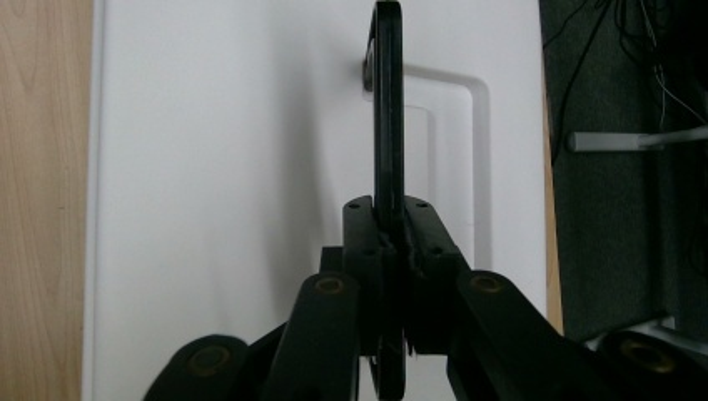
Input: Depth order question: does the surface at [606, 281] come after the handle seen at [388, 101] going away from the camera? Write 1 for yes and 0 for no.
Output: 1
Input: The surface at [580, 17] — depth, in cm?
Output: 127.7
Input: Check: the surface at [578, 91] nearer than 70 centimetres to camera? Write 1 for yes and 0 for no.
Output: 0
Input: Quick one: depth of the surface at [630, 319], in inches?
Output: 55.3
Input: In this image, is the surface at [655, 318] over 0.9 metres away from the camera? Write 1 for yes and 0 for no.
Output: 1
